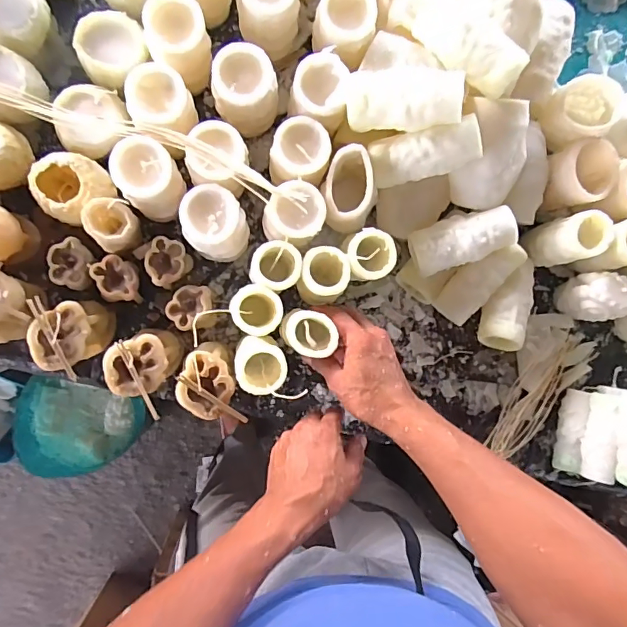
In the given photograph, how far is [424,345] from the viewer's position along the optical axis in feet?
1.93

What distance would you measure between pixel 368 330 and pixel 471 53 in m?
0.29

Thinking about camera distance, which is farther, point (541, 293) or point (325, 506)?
point (541, 293)

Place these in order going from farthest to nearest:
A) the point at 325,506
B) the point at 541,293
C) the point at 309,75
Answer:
the point at 541,293, the point at 309,75, the point at 325,506

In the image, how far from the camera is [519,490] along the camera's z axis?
0.38m

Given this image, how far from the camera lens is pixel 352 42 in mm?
481

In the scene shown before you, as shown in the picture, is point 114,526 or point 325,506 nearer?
point 325,506

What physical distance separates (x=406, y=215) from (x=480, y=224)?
8.6 centimetres

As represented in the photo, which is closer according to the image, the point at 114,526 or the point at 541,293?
the point at 541,293

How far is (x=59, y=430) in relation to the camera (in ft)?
3.27

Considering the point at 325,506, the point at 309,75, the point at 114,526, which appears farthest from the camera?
the point at 114,526

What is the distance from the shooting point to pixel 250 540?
0.40m

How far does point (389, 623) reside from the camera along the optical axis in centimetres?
30.0

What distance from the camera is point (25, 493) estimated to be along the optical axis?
1170 mm

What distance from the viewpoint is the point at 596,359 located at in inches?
23.74

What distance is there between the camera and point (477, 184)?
51.2 centimetres

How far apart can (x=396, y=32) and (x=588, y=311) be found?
38.6 cm

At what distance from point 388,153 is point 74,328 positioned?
0.37m

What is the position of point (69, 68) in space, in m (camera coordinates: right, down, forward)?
(-0.290, -0.291, 0.555)

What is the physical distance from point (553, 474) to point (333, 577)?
0.32 m

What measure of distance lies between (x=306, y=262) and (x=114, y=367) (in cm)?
22.6

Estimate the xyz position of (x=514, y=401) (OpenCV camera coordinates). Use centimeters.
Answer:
(25.2, 11.1, 58.7)

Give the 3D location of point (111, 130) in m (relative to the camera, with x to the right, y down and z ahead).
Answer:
(-0.206, -0.186, 0.476)
